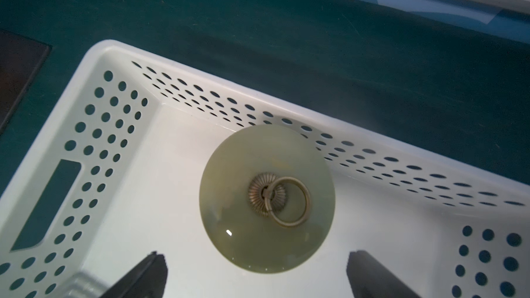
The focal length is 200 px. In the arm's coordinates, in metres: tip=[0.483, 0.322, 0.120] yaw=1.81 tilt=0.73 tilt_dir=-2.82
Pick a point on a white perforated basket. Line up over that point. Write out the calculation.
White perforated basket: at (440, 218)
Spot straight below the gripper: (254, 266)
Error right in the picture ~ 0.165 m
Error up in the picture ~ 0.022 m
Picture right, in the arm's axes = (cos(yaw), sin(yaw)) = (cos(1.81), sin(1.81)) = (-0.237, 0.972)
Picture up, in the arm's axes = (-sin(yaw), cos(yaw)) = (-0.972, -0.237)
Move = error right * picture right + error up * picture up = 0.165 * (-0.237, 0.972) + 0.022 * (-0.972, -0.237) = (-0.060, 0.155) m
Target = tip + move = (0.483, 0.322) + (-0.060, 0.155) = (0.423, 0.477) m
Distance to move = sqrt((-0.060)**2 + 0.155**2) = 0.166 m
Already lined up (within 0.02 m)? 0.166 >= 0.02, so no
